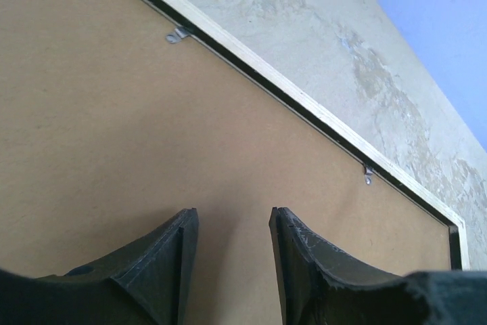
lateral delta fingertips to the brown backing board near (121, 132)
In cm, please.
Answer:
left: 6.0
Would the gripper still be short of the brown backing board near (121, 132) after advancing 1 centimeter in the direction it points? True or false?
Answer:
True
